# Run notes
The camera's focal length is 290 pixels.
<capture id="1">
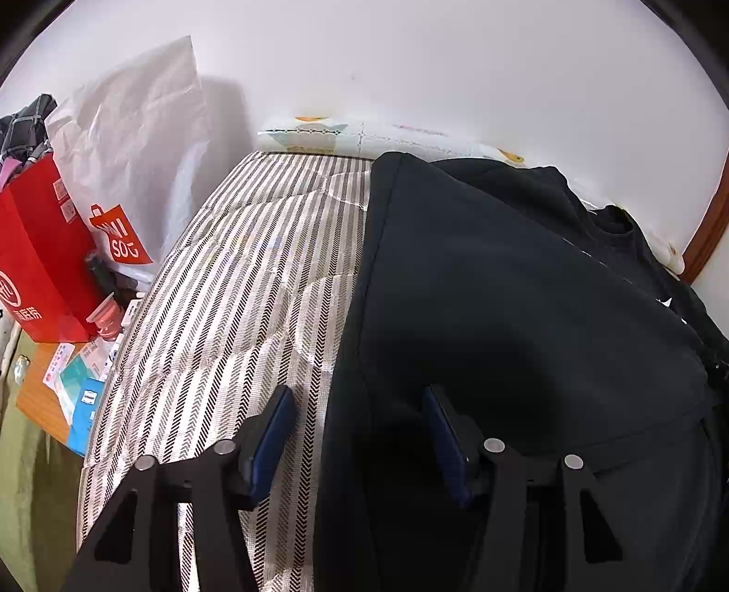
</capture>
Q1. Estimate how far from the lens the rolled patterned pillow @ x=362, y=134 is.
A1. Looks like 273mm.

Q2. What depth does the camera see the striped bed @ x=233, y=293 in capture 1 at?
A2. 161mm or so.

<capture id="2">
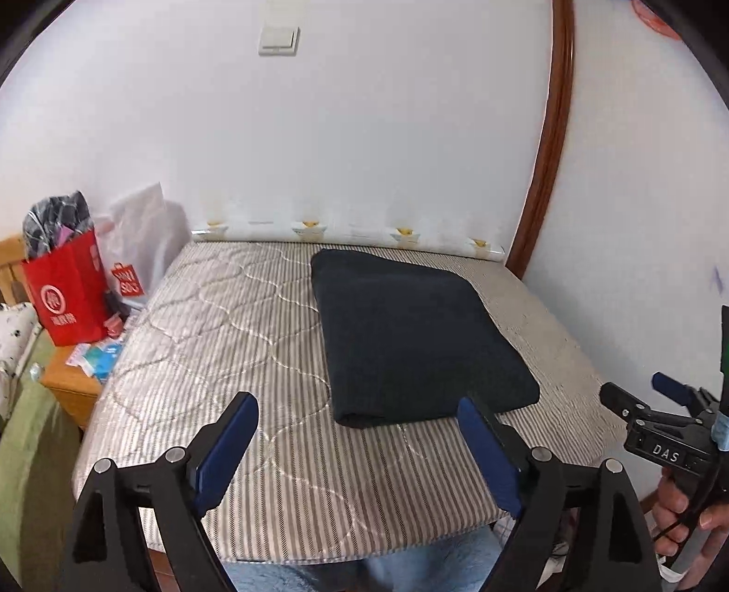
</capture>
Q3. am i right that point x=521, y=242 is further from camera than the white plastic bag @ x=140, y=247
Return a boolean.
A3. True

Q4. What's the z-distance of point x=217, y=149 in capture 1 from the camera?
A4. About 273mm from the camera.

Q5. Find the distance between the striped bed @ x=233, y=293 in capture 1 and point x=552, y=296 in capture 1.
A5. I get 208mm.

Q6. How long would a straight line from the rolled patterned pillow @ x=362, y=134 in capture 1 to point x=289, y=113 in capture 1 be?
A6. ~100mm

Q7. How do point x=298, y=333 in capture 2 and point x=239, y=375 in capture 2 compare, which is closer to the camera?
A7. Point x=239, y=375 in capture 2 is closest.

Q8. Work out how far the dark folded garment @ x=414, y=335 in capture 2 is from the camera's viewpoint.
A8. About 420mm.

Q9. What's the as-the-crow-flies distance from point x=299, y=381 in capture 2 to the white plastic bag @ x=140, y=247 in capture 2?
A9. 521mm

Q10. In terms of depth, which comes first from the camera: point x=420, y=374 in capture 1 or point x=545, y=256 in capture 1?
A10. Point x=420, y=374 in capture 1 sits closer.

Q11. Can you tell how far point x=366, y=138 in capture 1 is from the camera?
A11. Somewhere near 274mm.

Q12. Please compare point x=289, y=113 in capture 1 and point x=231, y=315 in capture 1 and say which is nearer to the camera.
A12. That's point x=231, y=315 in capture 1.

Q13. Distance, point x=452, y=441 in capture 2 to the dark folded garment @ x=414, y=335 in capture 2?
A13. approx 172mm

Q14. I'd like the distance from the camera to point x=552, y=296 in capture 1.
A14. Estimated at 164mm.

